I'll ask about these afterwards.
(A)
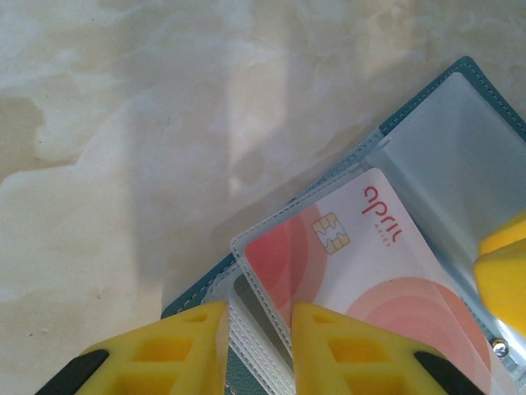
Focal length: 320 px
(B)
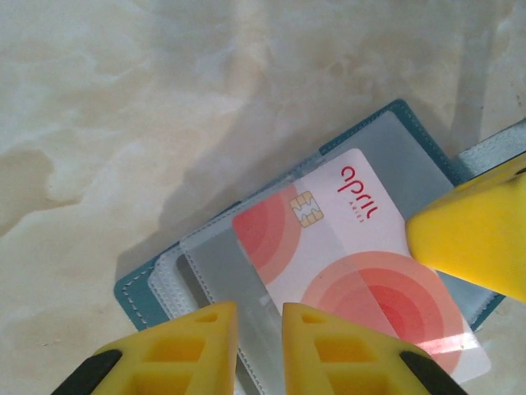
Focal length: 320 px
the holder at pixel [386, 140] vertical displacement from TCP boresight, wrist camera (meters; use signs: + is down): -0.029
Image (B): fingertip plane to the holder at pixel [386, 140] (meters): 0.085
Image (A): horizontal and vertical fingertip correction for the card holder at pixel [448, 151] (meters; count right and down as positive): (0.072, -0.034)
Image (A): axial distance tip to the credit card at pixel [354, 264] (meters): 0.013
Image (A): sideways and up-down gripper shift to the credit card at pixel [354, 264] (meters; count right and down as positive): (0.029, -0.010)
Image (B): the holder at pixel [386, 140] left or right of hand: right
